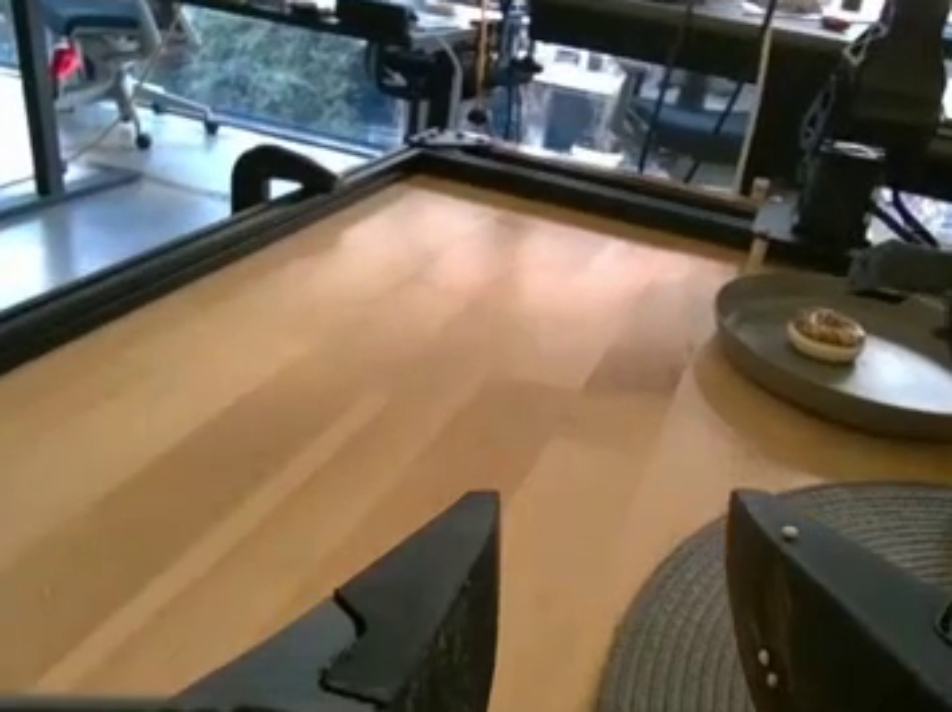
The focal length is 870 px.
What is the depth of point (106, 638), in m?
0.278
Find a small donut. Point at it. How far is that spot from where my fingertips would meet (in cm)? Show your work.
Where the fingertips would meet: at (621, 534), depth ≈ 11.0 cm
Small donut: at (829, 334), depth ≈ 54.7 cm
Ahead = object depth - fingertip depth = 54.7 - 11.0 = 43.7 cm
Right of the fingertips ≈ 17.2 cm
Down from the fingertips ≈ -4.9 cm
Total distance = √(ahead² + right² + down²) = √(43.7² + 17.2² + (-4.9)²) = 47.2 cm
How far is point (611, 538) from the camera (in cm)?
36.1
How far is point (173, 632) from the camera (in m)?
0.284
